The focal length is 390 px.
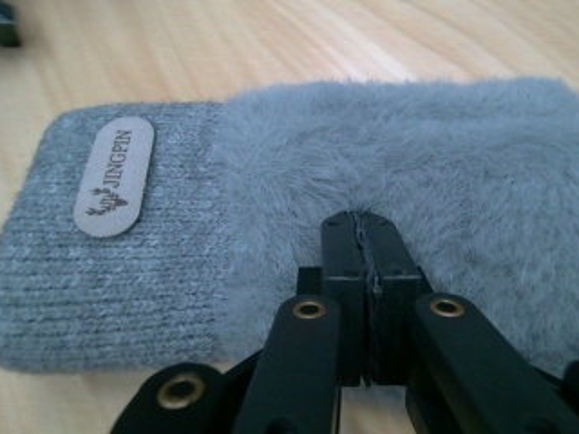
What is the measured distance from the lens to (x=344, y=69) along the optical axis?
0.155 m

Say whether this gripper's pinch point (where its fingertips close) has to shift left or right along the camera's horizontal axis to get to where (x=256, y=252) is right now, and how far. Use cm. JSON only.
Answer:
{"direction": "left", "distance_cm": 2.7}

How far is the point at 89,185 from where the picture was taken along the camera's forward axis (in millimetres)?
143

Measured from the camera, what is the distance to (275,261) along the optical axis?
4.25 inches

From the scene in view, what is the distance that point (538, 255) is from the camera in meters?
0.093

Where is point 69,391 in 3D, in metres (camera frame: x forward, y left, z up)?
(0.125, 0.066, -0.053)

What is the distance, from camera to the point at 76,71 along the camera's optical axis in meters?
0.183

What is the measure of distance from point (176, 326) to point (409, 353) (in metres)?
0.071

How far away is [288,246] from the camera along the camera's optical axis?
0.361ft

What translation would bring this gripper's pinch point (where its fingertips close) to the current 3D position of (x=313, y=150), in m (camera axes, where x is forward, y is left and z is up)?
(0.011, 0.010, 0.027)

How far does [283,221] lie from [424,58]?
0.091 m

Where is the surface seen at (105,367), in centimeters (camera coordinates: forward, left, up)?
(12.6, 5.6, -4.7)

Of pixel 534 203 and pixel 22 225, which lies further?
pixel 22 225

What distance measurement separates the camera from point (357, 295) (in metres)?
0.076

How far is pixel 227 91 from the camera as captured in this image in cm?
16.2

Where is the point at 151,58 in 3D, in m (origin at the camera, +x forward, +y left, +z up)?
(0.178, 0.060, 0.070)

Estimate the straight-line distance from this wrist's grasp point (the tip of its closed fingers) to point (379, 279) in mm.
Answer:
36

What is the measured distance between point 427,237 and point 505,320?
0.091ft

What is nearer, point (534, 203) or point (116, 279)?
point (534, 203)

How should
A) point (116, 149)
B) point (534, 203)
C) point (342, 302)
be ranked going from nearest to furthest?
1. point (342, 302)
2. point (534, 203)
3. point (116, 149)

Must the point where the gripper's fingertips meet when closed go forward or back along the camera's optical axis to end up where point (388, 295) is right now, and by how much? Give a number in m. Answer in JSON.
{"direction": "back", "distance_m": 0.037}

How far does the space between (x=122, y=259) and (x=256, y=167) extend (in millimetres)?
52

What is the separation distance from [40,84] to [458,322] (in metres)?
0.199

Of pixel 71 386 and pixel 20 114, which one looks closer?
pixel 71 386

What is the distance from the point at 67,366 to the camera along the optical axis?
4.97 inches

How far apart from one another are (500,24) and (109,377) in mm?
190

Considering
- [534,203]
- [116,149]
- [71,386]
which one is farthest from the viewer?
[116,149]
